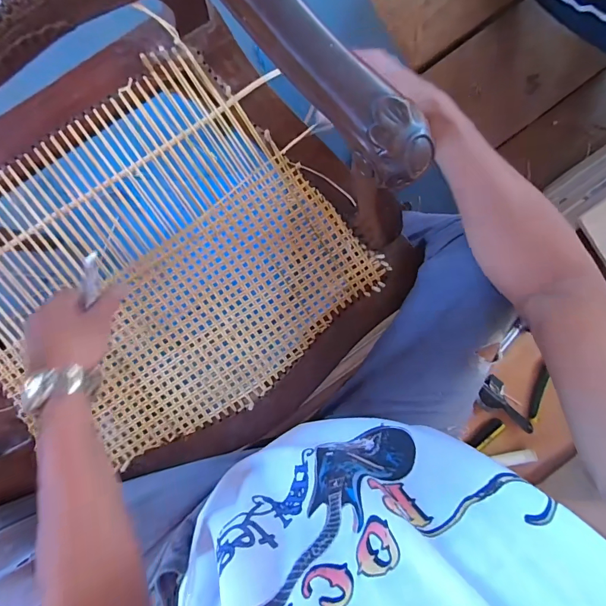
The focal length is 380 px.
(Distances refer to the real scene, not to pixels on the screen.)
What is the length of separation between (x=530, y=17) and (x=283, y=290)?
916mm

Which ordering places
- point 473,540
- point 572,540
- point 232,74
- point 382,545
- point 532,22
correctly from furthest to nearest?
point 532,22
point 232,74
point 382,545
point 473,540
point 572,540

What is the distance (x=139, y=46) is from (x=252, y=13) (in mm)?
286

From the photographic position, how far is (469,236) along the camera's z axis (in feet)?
1.333

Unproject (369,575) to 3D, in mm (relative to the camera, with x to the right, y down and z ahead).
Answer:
(42, 172, 242)

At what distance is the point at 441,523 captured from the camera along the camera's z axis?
0.829 ft

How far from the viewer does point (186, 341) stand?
53.2 centimetres

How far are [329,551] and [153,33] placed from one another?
0.590 m

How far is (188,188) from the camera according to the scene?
504 mm

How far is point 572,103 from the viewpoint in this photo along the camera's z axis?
913 millimetres

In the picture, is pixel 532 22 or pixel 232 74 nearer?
pixel 232 74

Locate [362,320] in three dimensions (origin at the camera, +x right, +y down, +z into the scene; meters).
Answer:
(0.090, 0.026, 0.571)

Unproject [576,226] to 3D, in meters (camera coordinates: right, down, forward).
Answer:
(0.508, -0.144, 0.674)

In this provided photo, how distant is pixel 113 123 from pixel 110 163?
0.051m

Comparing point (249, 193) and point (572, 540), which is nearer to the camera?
point (572, 540)

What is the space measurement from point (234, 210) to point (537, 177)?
2.884 ft

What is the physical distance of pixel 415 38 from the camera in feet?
2.849

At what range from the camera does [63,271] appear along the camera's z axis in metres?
0.508

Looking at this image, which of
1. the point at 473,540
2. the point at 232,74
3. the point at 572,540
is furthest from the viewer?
the point at 232,74

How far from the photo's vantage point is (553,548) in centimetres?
20.3

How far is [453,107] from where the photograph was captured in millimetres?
375

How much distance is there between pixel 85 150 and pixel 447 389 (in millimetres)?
553

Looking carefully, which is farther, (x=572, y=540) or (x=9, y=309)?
(x=9, y=309)
